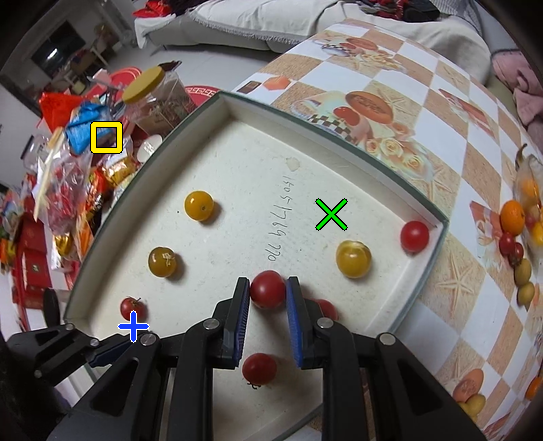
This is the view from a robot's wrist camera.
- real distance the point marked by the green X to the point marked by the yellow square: 566 millimetres
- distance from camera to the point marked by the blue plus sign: 145 millimetres
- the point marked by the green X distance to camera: 141 millimetres
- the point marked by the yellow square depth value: 379 millimetres
